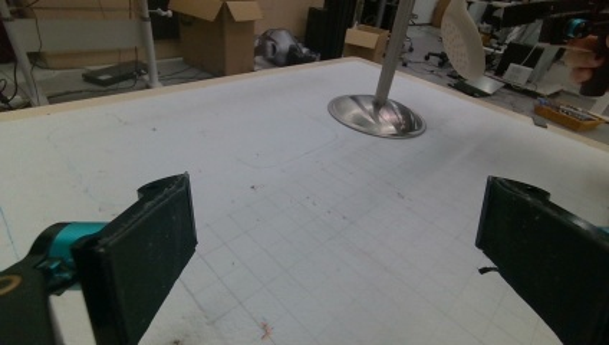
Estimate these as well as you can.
What's the distance to the spot at (39, 42) from the camera position (centimeters)? Reply in plain English.
Answer:
The camera's distance to the spot at (39, 42) comes out to 149.8 cm.
Camera-to-spot at (134, 232) range (centimeters)? Reply in plain English.
Answer:
The camera's distance to the spot at (134, 232) comes out to 6.0 cm.
distance from camera to the spot at (405, 109) (centimeters)? Reply in plain English.
Answer:
The camera sees the spot at (405, 109) at a depth of 48.9 cm.
Roughly how far is the spot at (28, 183) from the spot at (456, 104) in the actual scene (centimeters)? Reply in plain English.
Answer:
Between the spot at (28, 183) and the spot at (456, 104), the distance is 61.9 cm.
How far away does the spot at (359, 298) sit from the point where this was shot (centimeters)? Reply in plain English.
Answer:
From where the picture was taken, the spot at (359, 298) is about 21.2 cm away.
